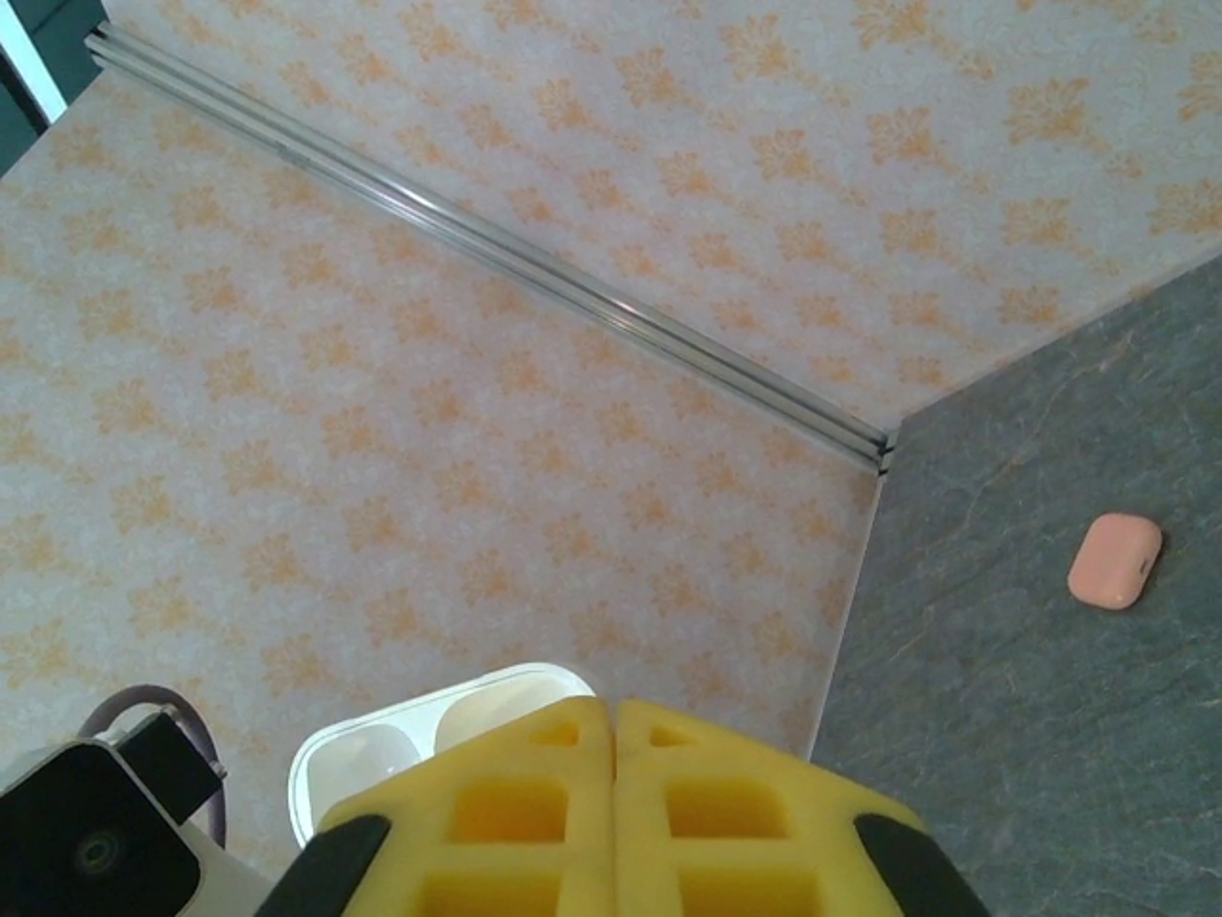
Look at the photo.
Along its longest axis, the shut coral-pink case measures 6.2 centimeters.
